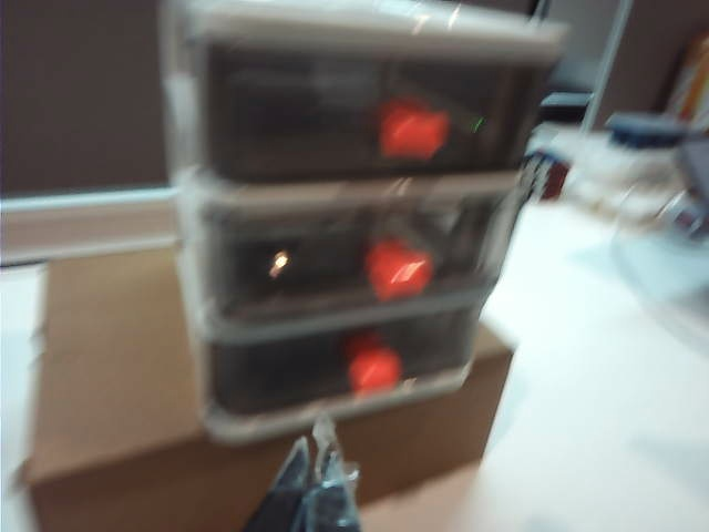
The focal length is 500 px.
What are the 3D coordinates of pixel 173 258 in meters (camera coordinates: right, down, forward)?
(-0.132, -0.006, 0.348)

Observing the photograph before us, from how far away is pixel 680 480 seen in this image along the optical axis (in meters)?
0.338

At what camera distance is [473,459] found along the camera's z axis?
1.095 feet

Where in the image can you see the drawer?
(355,266)

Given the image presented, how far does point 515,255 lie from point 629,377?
8.75 inches

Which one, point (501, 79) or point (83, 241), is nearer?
point (501, 79)

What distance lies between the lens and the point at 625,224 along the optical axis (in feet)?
2.407

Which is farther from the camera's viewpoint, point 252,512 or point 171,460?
point 252,512

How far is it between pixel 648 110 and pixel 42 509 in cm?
106.3

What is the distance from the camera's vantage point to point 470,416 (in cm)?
31.0

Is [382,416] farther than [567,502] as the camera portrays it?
No

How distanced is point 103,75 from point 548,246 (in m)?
0.561

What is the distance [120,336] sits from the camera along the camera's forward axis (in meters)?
0.272

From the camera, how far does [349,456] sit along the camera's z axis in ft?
0.890

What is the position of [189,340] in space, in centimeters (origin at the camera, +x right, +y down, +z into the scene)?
(-9.5, 4.0, 27.5)

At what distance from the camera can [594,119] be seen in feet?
2.957

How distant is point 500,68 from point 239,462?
0.209 metres

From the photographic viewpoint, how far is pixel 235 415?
0.226 m
